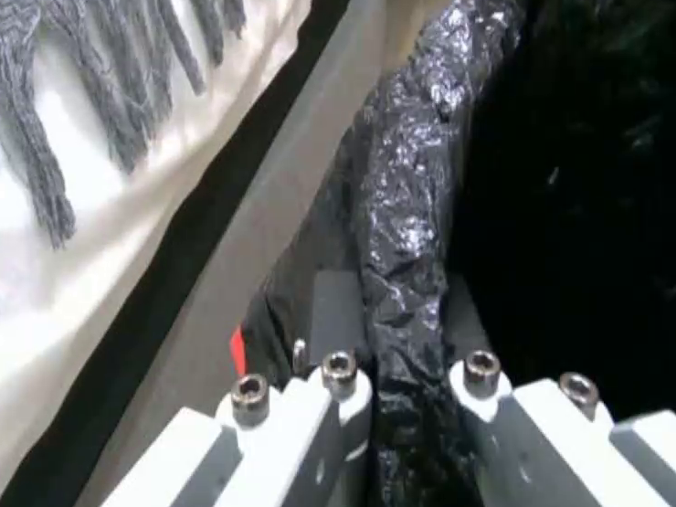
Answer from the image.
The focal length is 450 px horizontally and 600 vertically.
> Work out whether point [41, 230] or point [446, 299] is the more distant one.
point [41, 230]
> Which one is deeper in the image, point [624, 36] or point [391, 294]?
point [624, 36]
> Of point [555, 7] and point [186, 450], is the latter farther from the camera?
no
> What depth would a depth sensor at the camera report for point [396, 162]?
roughly 0.107 metres
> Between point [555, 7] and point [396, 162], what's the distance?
roughly 0.084 metres
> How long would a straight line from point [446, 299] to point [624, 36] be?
roughly 0.112 metres
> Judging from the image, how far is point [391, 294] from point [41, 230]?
roughly 0.258 metres
